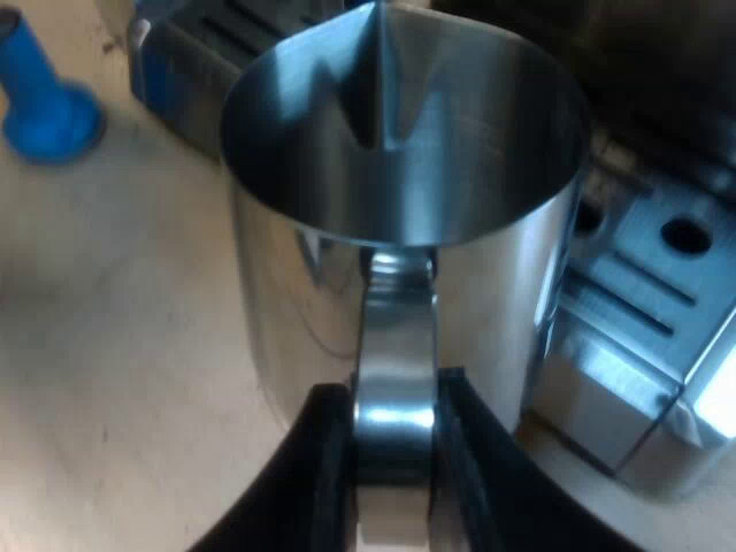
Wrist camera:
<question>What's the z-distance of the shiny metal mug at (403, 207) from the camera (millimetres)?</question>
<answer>218 mm</answer>
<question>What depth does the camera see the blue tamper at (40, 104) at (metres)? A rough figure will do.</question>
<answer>0.36 m</answer>
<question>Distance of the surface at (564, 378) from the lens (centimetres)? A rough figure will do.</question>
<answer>26 cm</answer>
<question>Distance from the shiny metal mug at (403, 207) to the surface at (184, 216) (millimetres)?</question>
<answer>174 mm</answer>
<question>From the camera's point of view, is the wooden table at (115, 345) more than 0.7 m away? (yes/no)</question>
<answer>No</answer>
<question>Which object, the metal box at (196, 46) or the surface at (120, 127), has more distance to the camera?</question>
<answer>The surface at (120, 127)</answer>
